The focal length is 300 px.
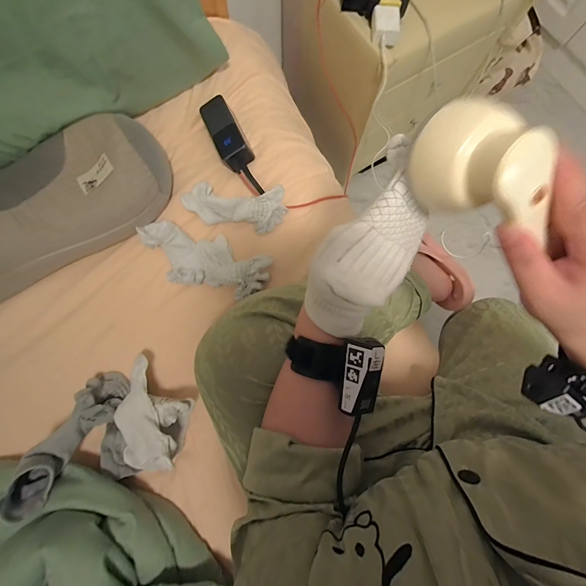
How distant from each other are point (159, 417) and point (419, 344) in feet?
1.528

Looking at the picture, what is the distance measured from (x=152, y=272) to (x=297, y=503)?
448 millimetres

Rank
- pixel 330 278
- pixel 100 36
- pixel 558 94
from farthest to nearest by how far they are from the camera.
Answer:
1. pixel 558 94
2. pixel 100 36
3. pixel 330 278

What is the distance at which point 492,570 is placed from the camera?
0.642 feet

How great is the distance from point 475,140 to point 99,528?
598 mm

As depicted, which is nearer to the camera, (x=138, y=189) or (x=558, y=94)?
(x=138, y=189)

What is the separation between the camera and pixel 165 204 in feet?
1.780

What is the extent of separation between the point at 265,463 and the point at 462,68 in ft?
3.581

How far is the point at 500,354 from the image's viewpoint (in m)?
0.495

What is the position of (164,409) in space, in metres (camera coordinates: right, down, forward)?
(-0.199, 0.179, 0.463)

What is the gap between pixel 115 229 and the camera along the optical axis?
50.2 cm

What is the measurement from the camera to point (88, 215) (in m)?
0.471

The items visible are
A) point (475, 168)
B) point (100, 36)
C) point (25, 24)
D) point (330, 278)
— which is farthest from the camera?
point (100, 36)

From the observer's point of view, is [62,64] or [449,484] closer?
[449,484]

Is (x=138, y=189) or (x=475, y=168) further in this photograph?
(x=138, y=189)

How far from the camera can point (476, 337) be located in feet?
1.774

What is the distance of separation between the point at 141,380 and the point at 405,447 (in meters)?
0.386

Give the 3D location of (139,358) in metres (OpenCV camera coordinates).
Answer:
(-0.252, 0.107, 0.488)

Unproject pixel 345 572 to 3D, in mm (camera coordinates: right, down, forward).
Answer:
(36, 191, 208)

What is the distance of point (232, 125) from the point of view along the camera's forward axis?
0.540m

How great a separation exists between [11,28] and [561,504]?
759 mm

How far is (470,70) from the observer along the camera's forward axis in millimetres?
829

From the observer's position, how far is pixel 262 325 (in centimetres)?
36.5
